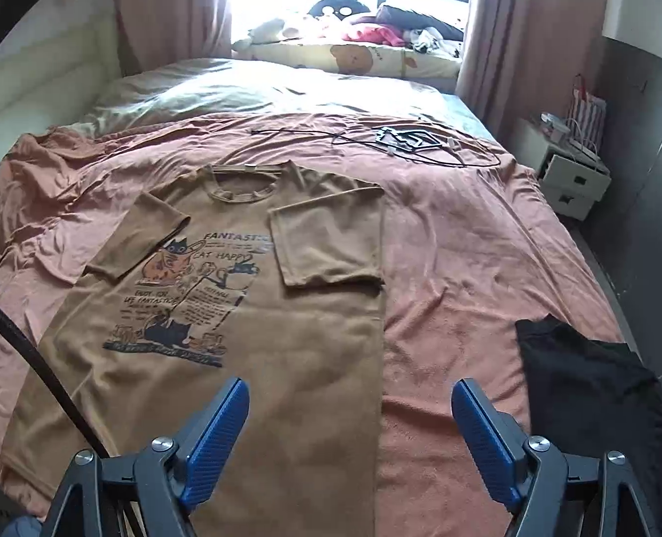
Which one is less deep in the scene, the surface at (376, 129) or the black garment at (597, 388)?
I'd say the black garment at (597, 388).
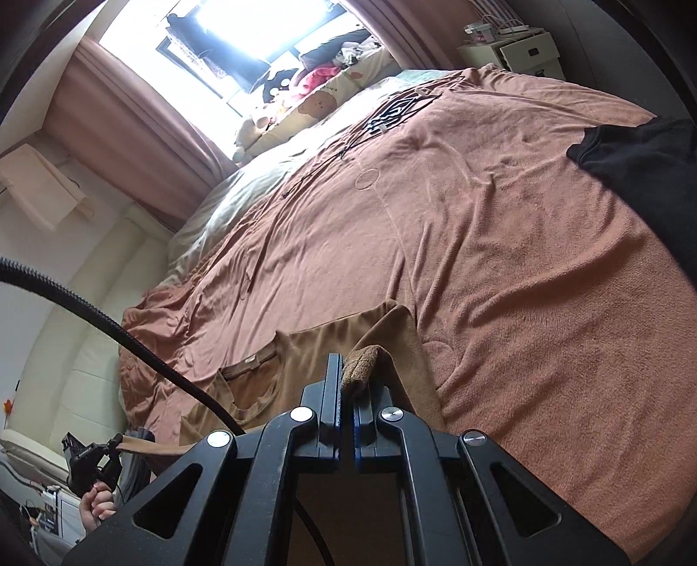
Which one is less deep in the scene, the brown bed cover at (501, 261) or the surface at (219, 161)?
I'd say the brown bed cover at (501, 261).
